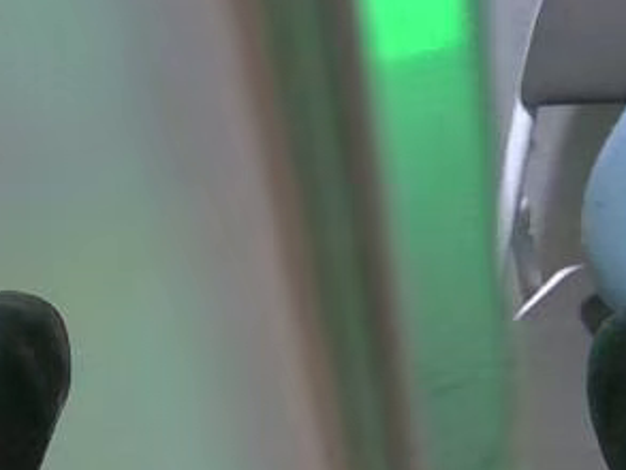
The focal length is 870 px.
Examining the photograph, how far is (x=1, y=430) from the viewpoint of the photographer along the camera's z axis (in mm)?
80

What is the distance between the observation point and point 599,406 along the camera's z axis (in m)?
0.102

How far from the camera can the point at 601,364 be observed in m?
0.101

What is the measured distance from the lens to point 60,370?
10.1 centimetres

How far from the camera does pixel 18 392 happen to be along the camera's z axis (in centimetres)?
8.4

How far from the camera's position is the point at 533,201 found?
2.689 ft
